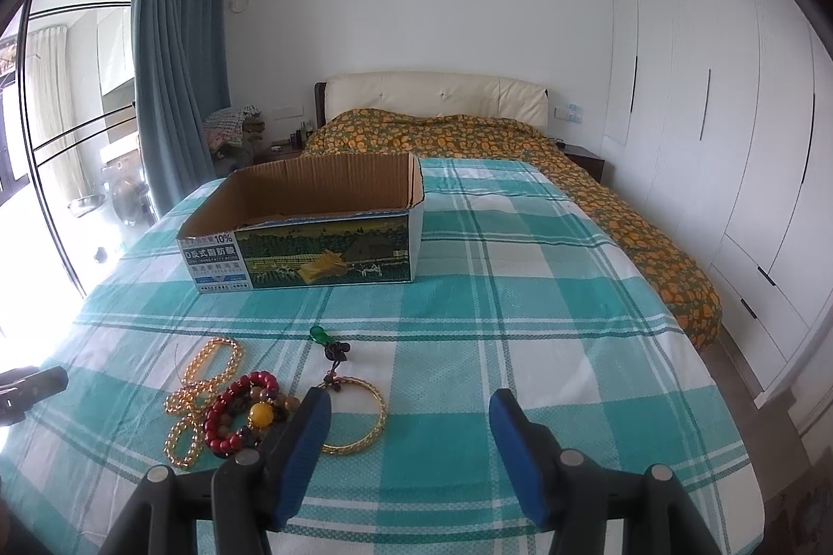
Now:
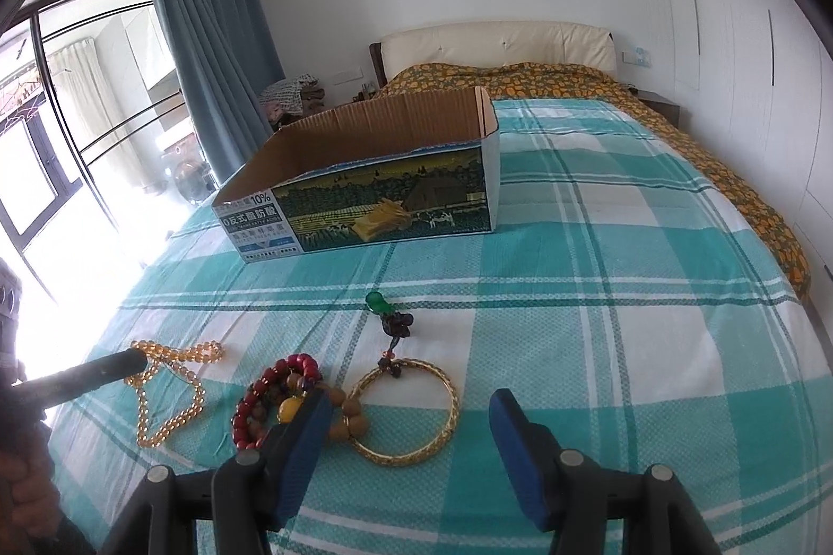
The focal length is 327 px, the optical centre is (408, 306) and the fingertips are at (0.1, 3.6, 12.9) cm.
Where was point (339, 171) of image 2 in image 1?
[294, 224]
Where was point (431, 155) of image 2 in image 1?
[369, 219]
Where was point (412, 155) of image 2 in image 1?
[353, 218]
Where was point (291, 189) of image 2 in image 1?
[251, 234]
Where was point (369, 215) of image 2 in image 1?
[313, 263]
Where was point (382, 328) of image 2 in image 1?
[324, 354]
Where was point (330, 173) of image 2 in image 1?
[286, 225]
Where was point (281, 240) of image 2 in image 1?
[235, 276]
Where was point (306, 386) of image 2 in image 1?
[272, 395]
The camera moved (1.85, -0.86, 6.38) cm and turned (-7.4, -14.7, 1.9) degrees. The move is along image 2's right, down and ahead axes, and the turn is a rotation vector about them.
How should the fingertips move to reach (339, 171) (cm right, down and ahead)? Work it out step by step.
Match in image 1: (294, 224)
Lens distortion: too large to triangulate
Estimated depth ≈ 24.1 cm
Right of the camera ≈ -5.5 cm
Down from the camera ≈ -10.7 cm
From the fingertips = (right, down, depth) - fingertips = (-5.5, -10.7, 24.1) - (0.1, 3.6, 12.9) = (-5.6, -14.3, 11.2) cm
Between the fingers? no
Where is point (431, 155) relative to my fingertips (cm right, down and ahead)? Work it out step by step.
Match in image 1: (369, 219)
Lens distortion: too large to triangulate
Estimated depth ≈ 22.4 cm
Right of the camera ≈ 1.7 cm
Down from the camera ≈ -11.2 cm
From the fingertips = (right, down, depth) - fingertips = (1.7, -11.2, 22.4) - (0.1, 3.6, 12.9) = (1.6, -14.8, 9.5) cm
Between the fingers? no
